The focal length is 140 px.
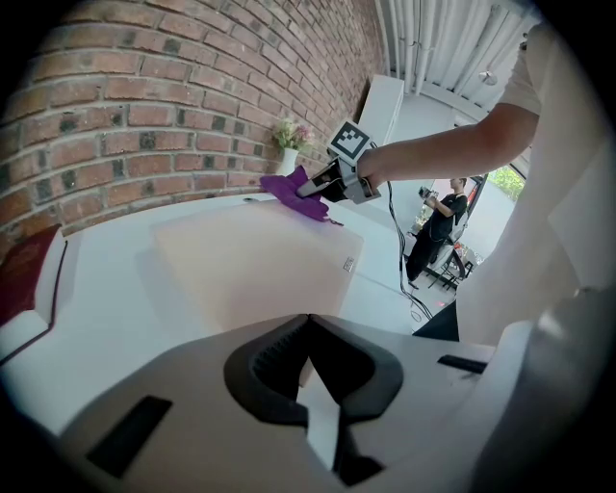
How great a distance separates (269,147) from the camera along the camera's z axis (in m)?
0.54

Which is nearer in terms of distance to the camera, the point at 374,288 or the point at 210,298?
the point at 210,298

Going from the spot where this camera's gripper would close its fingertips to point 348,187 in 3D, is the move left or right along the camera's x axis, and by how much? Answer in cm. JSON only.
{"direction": "right", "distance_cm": 7.5}

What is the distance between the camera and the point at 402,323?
216 millimetres

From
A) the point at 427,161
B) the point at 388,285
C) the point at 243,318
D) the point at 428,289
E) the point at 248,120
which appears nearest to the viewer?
the point at 243,318

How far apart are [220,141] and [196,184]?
6.09 inches

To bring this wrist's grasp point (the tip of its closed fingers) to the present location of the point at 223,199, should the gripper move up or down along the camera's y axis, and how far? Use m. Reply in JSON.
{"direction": "up", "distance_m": 0.203}

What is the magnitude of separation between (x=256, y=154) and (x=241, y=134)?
0.352 ft

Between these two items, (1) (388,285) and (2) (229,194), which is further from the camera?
(2) (229,194)

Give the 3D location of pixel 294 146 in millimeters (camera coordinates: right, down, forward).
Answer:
(-62, -404, 538)

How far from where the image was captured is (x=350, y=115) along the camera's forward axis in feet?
3.24

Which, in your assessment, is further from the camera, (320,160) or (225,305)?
(320,160)

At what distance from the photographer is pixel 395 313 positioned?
232mm

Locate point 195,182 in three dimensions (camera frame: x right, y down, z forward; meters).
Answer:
(-0.344, -0.189, 0.360)

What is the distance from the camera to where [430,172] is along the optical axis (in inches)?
8.26

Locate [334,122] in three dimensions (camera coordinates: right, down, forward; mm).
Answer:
(179, -864, 854)

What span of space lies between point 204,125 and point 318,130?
679mm

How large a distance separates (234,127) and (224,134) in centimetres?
4.2

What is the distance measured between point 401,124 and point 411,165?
266.9 cm

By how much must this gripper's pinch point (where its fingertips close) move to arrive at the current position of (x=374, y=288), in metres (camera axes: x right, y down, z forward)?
(0.127, 0.037, 0.169)

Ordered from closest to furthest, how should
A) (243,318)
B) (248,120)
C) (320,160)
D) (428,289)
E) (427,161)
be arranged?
(243,318) → (427,161) → (248,120) → (320,160) → (428,289)

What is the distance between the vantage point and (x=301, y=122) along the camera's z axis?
608 millimetres

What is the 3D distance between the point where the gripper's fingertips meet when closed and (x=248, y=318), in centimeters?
6.0

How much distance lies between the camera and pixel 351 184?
27.7cm

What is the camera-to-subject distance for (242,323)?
107mm

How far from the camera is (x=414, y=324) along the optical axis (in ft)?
4.03

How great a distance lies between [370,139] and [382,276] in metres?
0.29
